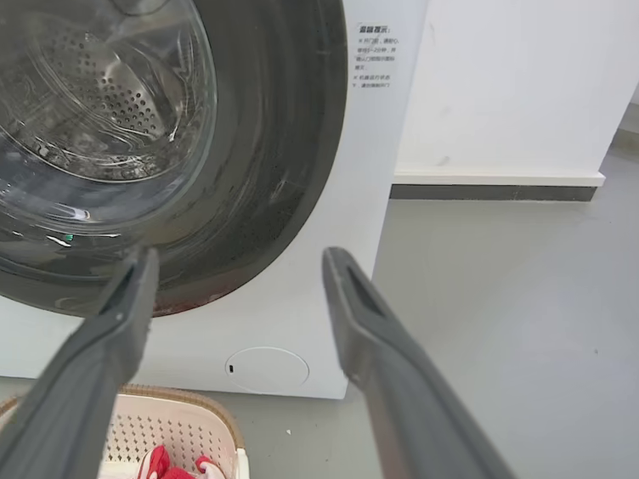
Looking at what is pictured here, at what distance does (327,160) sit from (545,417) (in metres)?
0.561

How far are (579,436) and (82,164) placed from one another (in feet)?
2.459

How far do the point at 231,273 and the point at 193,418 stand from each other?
20.7 cm

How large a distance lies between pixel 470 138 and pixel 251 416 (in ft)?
2.580

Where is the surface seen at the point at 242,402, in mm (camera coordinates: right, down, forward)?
(-117, 249, 630)

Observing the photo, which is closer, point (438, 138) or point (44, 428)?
point (44, 428)

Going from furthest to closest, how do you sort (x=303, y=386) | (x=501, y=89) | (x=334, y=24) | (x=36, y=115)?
1. (x=501, y=89)
2. (x=303, y=386)
3. (x=36, y=115)
4. (x=334, y=24)

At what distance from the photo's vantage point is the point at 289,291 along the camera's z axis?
49.1 centimetres

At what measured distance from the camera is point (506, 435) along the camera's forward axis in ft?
2.103

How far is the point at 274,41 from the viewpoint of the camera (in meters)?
0.289

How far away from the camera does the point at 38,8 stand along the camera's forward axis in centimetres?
32.2

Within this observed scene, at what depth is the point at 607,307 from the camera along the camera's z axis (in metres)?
0.864

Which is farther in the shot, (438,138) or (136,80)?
(438,138)

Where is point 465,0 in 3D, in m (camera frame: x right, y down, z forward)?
(0.273, -0.458, 0.856)

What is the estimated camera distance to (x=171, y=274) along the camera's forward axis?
41.1cm

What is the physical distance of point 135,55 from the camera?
1.172 ft

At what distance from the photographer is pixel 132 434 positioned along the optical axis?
50.4 cm

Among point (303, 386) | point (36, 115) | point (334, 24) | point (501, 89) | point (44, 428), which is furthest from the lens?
point (501, 89)

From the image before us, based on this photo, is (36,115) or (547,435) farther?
(547,435)

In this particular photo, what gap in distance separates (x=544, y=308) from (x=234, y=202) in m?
0.693

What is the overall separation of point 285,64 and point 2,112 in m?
0.309

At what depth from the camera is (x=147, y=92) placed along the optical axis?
1.250 feet

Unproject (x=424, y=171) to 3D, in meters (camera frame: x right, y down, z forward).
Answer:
(0.247, -0.166, 1.090)
